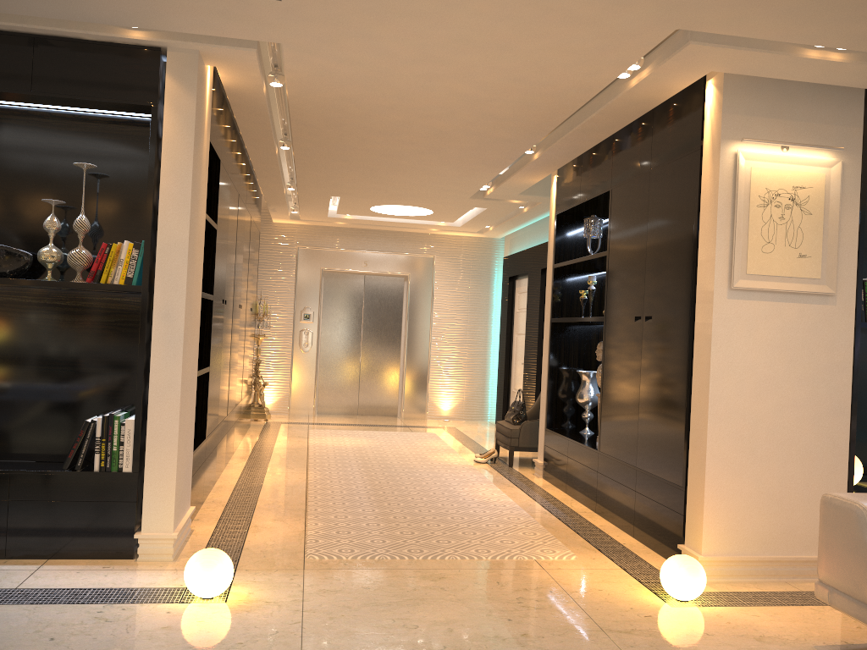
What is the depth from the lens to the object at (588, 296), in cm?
620.9
